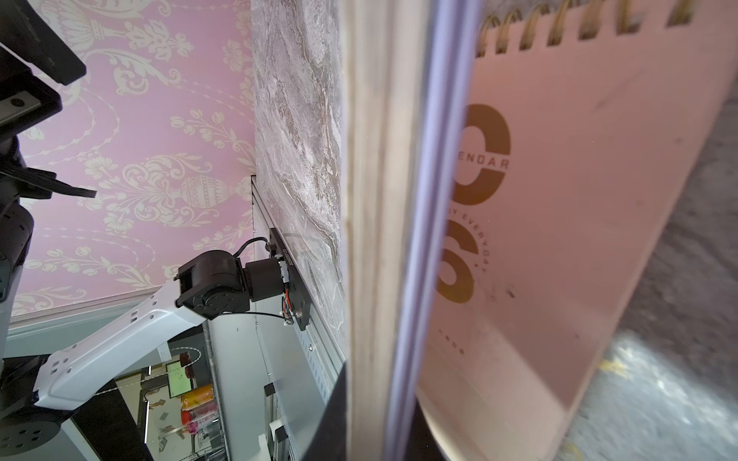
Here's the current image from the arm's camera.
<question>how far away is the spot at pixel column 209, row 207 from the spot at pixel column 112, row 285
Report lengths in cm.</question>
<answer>27.9 centimetres.</answer>
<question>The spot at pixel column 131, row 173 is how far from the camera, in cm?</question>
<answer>53.3 centimetres.</answer>
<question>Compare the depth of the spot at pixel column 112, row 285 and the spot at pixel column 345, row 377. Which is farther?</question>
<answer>The spot at pixel column 112, row 285.</answer>
